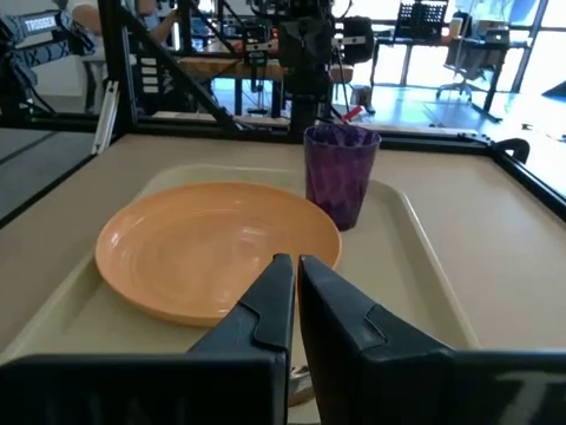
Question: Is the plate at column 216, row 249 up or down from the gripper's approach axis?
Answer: Down.

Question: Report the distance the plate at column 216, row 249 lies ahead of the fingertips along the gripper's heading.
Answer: 12.0 inches.

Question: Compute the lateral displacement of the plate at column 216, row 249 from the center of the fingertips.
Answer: Left by 2.8 inches.

